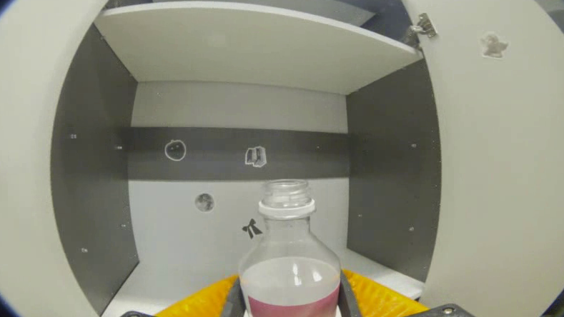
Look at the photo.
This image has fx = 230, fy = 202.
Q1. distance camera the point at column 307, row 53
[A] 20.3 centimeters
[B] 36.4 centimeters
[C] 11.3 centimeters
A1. B

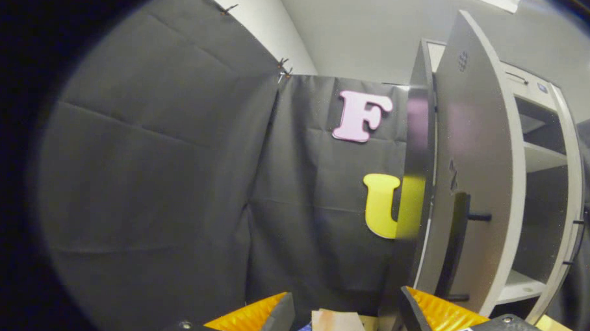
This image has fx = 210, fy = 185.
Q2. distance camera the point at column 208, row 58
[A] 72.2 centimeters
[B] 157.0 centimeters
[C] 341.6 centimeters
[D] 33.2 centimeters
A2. A

